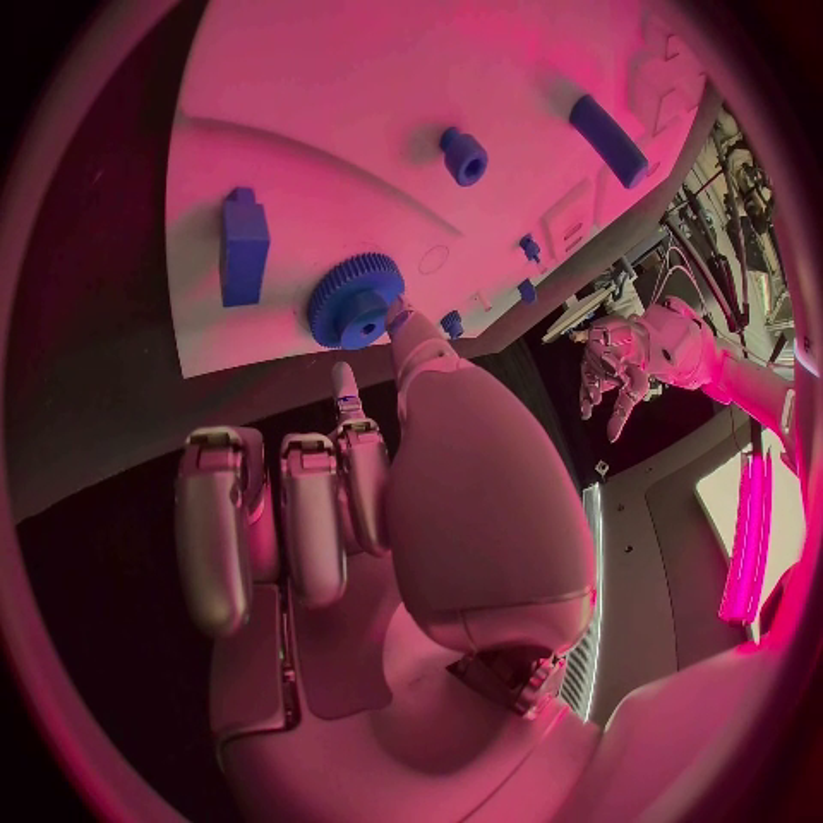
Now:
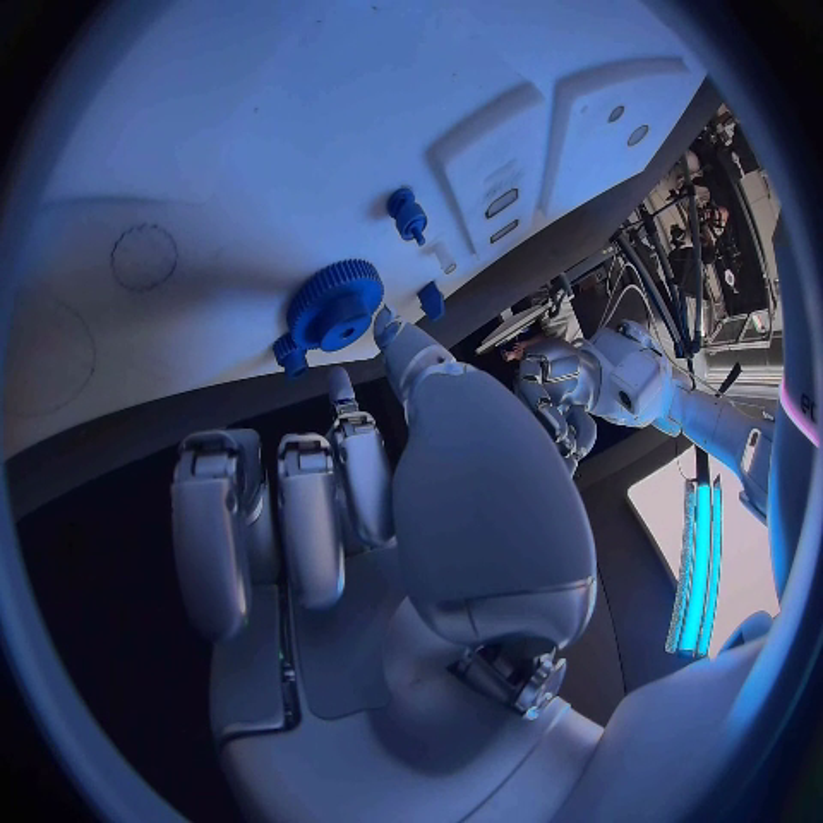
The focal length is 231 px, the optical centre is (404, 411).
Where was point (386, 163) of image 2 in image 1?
[524, 224]
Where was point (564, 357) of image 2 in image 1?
[620, 327]
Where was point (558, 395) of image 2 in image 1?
[616, 360]
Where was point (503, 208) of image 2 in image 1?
[574, 232]
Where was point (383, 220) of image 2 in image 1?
[515, 248]
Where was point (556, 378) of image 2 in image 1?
[614, 344]
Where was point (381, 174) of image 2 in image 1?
[521, 228]
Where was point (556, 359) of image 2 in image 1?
[613, 329]
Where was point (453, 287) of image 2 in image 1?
[538, 280]
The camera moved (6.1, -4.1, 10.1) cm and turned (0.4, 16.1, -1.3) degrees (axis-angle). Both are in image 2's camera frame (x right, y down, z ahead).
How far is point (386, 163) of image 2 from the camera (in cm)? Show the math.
In image 1: (524, 224)
Lens distortion: too large to triangulate
Estimated depth ≈ 6.8 cm
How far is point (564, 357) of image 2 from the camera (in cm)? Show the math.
In image 1: (620, 327)
Lens distortion: too large to triangulate
Estimated depth ≈ 20.2 cm
